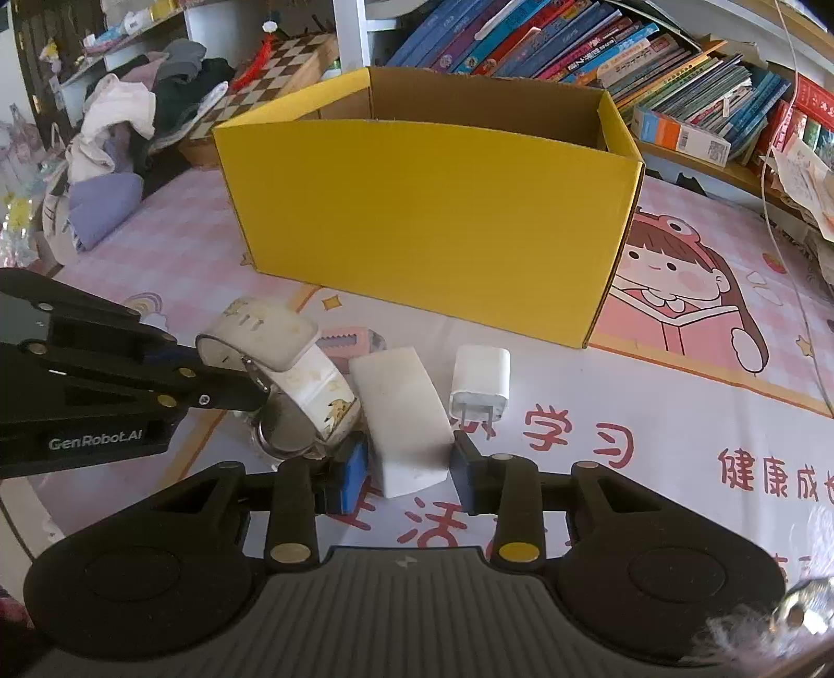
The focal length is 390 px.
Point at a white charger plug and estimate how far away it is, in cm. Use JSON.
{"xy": [480, 383], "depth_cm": 17.3}
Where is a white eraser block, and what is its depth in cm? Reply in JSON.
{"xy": [402, 418], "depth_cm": 12.8}
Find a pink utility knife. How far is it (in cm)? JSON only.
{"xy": [346, 339], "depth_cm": 20.8}
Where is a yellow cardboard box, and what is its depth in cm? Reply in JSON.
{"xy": [433, 209], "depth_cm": 18.3}
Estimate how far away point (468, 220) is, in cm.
18.0
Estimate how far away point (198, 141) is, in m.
0.44
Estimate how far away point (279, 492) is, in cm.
7.5
